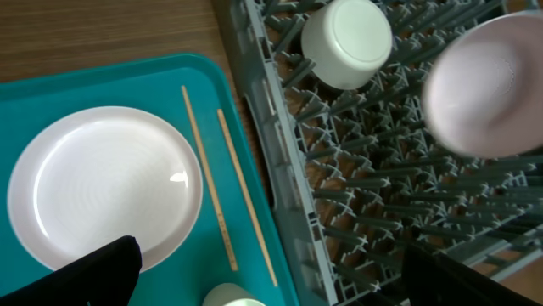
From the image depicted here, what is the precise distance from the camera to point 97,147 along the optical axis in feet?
1.02

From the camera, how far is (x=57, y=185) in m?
0.29

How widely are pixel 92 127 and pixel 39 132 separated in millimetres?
54

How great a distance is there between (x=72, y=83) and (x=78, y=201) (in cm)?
13.3

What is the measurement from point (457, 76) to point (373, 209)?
0.21 meters

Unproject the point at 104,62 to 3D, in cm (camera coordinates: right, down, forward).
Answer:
(-20.2, -11.0, 32.9)

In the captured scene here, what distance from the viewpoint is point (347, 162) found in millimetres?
403

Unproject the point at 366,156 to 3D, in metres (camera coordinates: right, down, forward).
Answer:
(0.137, 0.004, 0.398)

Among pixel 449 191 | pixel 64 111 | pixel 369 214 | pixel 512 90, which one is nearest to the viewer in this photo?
pixel 512 90

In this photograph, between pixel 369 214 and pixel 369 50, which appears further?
pixel 369 214

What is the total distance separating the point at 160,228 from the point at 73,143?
134 millimetres

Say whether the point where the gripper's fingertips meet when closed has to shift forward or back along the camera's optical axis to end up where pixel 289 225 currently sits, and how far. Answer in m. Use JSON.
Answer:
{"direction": "forward", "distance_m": 0.227}

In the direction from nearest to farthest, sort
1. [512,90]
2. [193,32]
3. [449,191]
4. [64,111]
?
[512,90], [64,111], [193,32], [449,191]

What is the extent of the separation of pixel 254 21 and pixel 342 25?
109 millimetres

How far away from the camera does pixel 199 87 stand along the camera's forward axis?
356 millimetres

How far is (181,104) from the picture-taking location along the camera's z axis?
1.138ft

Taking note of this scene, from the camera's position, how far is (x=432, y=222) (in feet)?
1.41

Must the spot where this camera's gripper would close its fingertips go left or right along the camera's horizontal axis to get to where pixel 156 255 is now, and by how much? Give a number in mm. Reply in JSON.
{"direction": "left", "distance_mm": 128}

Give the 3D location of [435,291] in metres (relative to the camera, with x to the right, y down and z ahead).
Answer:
(0.047, 0.039, 0.078)

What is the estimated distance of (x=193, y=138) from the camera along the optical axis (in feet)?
1.13

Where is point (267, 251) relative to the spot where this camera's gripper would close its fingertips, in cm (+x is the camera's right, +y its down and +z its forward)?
(-0.5, 9.2, 26.1)

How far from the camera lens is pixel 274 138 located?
31.9cm

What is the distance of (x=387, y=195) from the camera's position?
410mm

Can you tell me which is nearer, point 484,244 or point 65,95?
point 65,95

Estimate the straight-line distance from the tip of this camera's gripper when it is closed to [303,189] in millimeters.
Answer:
187

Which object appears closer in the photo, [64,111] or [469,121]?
[469,121]

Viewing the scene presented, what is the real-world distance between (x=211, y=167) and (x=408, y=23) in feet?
1.20
